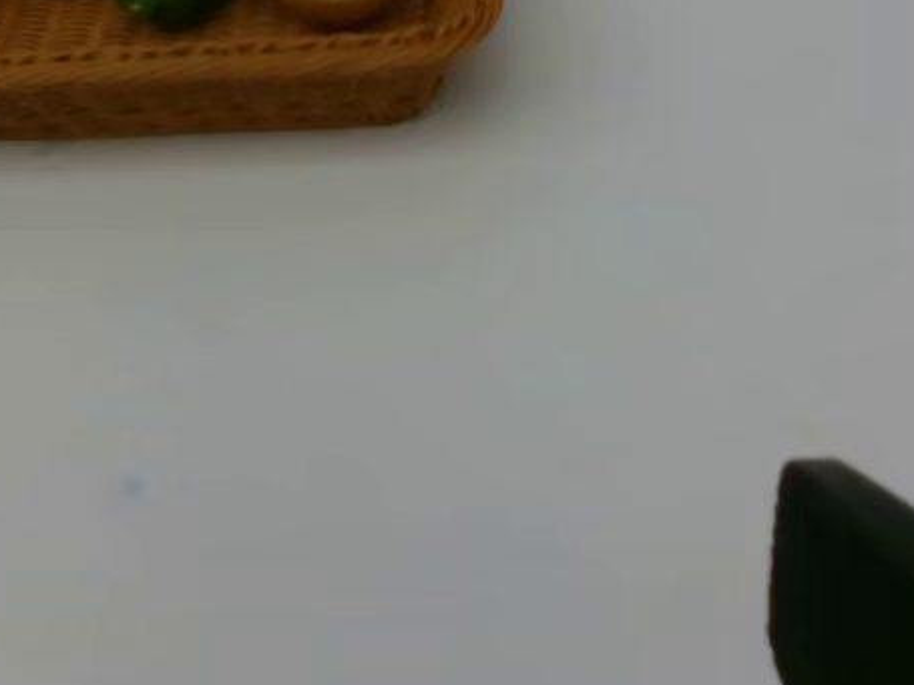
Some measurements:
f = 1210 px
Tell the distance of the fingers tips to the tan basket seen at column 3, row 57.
Approximately 0.417 m.
